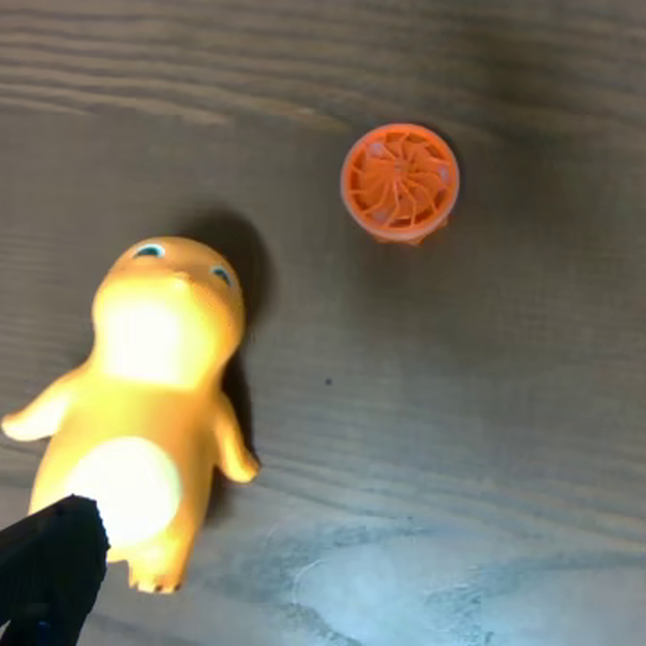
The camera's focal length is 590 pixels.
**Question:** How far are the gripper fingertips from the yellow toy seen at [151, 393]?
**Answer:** approx. 15.6 centimetres

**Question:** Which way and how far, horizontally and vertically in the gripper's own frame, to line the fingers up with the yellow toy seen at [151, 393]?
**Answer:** left: 8.5 centimetres, down: 5.2 centimetres

